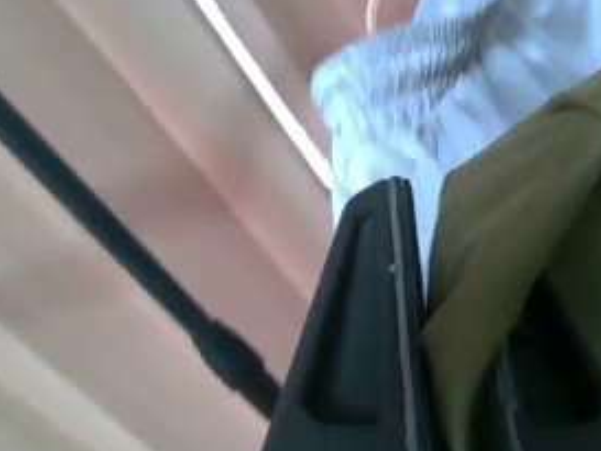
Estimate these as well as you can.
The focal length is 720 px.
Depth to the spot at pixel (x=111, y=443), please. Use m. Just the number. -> 0.951
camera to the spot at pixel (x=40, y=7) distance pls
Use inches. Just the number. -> 25.8
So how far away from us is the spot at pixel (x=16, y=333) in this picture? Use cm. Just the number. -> 82.7
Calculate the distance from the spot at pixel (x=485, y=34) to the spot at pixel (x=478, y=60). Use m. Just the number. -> 0.014
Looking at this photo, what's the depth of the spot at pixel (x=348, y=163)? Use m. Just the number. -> 0.307
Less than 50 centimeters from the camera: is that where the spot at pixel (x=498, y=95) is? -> Yes
